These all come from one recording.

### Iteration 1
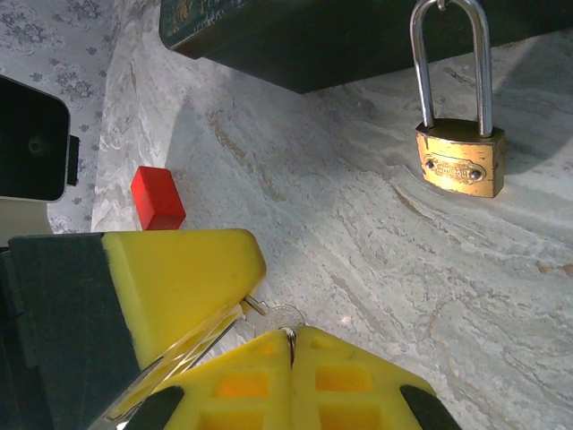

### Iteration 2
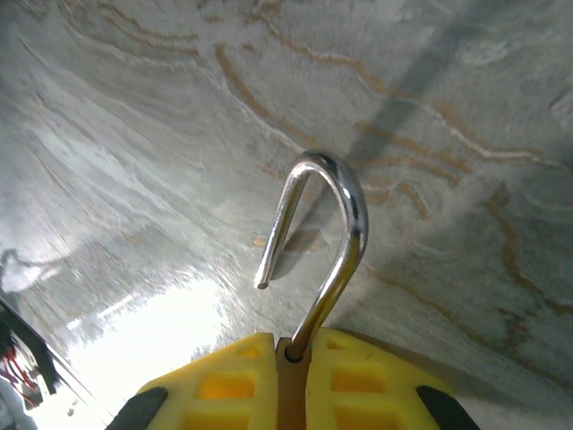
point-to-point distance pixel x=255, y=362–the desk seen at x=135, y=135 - 8 centimetres
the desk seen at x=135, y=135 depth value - 11 centimetres
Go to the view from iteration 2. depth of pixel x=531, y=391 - 7 centimetres
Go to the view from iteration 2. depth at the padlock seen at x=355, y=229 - 6 centimetres
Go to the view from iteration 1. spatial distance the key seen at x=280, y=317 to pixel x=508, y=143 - 16 centimetres
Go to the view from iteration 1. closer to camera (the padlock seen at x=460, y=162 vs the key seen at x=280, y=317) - the padlock
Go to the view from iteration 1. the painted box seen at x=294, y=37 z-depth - 14 centimetres
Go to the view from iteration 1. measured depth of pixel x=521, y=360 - 13 centimetres
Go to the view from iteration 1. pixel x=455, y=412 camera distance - 14 centimetres
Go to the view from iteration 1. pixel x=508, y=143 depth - 13 centimetres
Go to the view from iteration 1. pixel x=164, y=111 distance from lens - 36 centimetres
